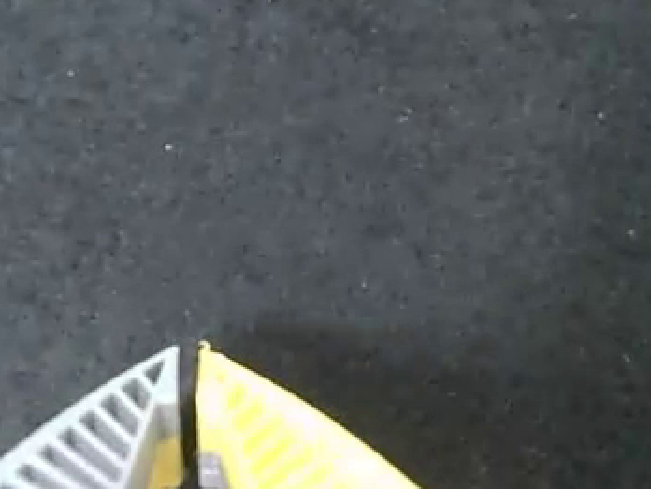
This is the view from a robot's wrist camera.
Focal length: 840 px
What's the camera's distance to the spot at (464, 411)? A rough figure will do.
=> About 16 cm
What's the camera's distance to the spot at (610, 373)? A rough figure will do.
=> About 16 cm
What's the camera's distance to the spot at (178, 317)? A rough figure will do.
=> About 16 cm
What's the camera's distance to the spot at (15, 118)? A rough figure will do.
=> About 17 cm
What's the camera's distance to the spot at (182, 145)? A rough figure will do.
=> About 17 cm
